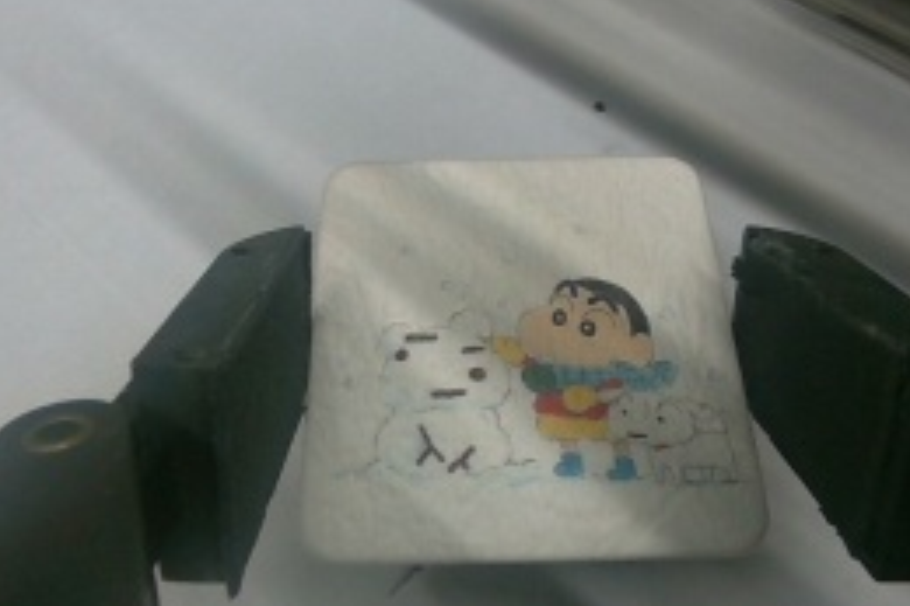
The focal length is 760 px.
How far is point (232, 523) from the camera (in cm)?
6.7
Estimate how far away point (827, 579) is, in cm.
10.7
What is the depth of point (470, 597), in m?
0.107
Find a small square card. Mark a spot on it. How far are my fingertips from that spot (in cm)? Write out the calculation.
Where the fingertips would meet: at (513, 281), depth: about 11.2 cm
Small square card: at (530, 415), depth: about 8.3 cm
Ahead = object depth - fingertip depth = 8.3 - 11.2 = -2.9 cm
Right of the fingertips: about 0.0 cm
Down from the fingertips: about 1.3 cm
Total distance = sqrt(ahead^2 + right^2 + down^2) = sqrt((-2.9)^2 + 0.0^2 + 1.3^2) = 3.2 cm
